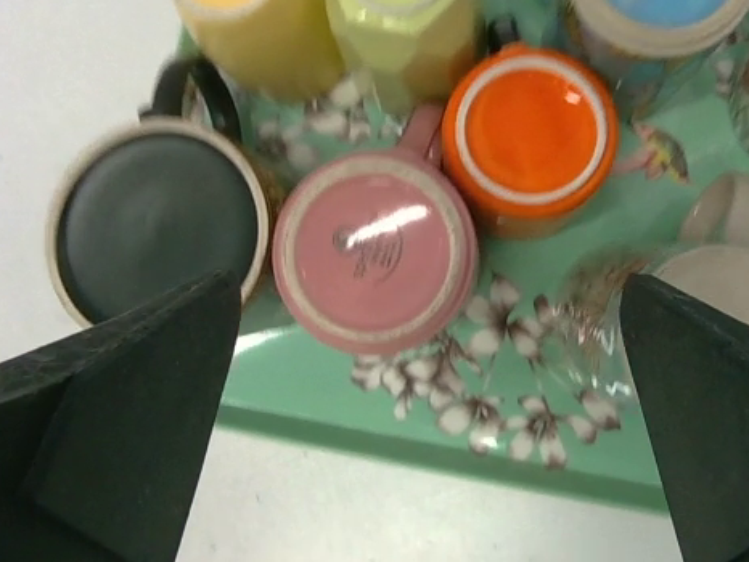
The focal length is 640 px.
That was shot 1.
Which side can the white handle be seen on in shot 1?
Right.

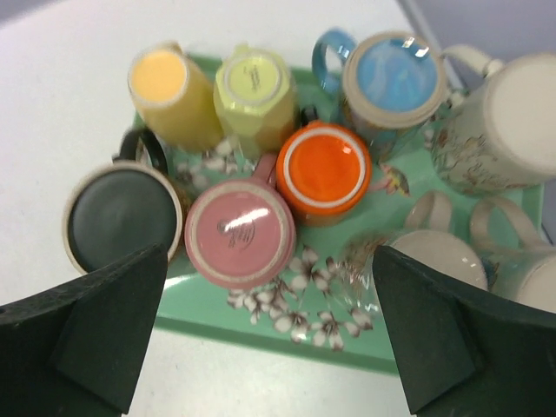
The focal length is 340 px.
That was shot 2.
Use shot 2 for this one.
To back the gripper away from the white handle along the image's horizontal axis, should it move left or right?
Left.

